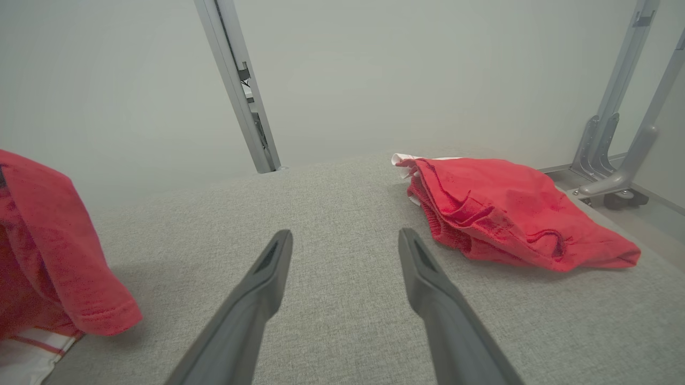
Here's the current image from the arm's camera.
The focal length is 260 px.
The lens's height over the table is 17cm.
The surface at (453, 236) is 2cm above the table.
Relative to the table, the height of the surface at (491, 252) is 2cm.
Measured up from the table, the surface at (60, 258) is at 8cm.
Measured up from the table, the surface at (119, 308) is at 4cm.
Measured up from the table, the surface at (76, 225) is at 9cm.
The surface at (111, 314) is 4cm above the table.
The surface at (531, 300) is 0cm above the table.
